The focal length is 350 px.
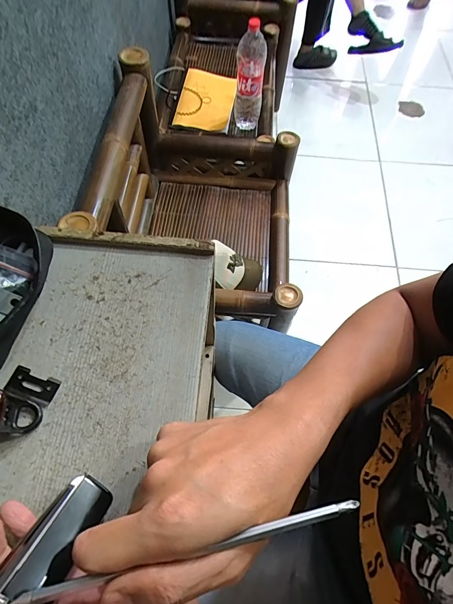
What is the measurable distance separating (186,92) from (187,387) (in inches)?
51.91

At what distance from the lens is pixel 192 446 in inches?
8.75

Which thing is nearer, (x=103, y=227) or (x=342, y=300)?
(x=103, y=227)

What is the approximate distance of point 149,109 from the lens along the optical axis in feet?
3.282

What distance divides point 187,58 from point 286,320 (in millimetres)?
1222

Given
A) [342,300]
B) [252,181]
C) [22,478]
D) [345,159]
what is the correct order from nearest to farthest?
[22,478], [252,181], [342,300], [345,159]

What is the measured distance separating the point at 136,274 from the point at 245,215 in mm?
844

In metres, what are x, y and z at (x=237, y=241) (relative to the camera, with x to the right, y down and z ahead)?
(0.035, -0.185, 1.077)

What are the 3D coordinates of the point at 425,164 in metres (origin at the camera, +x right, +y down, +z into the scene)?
(0.960, -0.665, 1.698)

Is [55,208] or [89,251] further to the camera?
[55,208]

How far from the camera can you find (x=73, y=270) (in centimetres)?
33.8

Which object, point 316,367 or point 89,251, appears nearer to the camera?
point 316,367

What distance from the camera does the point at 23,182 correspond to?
0.584 meters

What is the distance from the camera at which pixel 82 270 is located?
1.111 ft

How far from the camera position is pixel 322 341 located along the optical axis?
1.573 m

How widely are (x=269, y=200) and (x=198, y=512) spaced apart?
1071 millimetres

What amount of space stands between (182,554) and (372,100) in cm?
234.8

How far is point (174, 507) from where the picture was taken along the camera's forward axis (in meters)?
0.186

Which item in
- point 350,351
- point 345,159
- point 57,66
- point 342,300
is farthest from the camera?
point 345,159

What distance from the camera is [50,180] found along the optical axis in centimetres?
66.3

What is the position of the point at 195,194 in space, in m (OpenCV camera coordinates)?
(-0.102, -0.355, 1.164)

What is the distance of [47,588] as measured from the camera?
18.3cm

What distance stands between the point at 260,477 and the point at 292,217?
200.3cm
